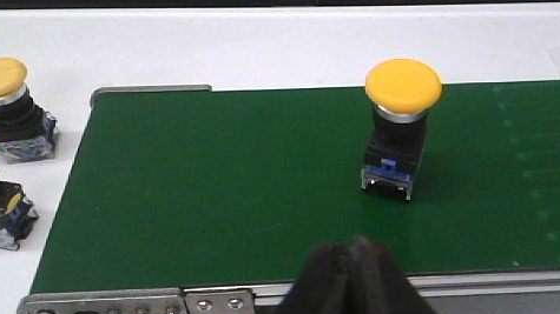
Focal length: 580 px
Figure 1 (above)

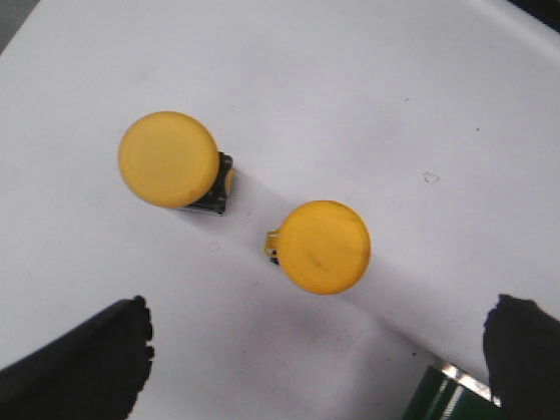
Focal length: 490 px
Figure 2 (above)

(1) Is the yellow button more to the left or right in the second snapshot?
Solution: left
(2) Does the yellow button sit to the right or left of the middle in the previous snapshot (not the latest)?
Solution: right
